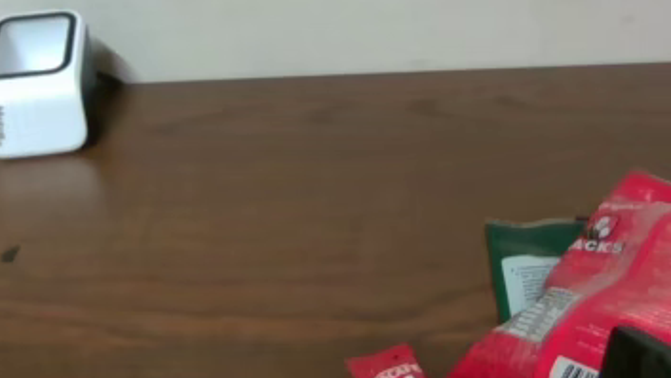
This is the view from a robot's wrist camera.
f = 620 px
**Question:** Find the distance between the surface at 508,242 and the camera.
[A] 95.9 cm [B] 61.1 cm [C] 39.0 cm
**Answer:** C

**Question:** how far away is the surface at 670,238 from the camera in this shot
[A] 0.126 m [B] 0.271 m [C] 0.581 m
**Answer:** B

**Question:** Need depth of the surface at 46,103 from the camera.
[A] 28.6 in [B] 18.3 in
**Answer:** B

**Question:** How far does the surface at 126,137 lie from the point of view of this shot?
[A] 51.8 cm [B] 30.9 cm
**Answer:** A

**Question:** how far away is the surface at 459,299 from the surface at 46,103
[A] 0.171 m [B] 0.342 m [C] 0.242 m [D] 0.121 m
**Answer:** B

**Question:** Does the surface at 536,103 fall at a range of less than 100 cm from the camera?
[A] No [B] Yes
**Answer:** B

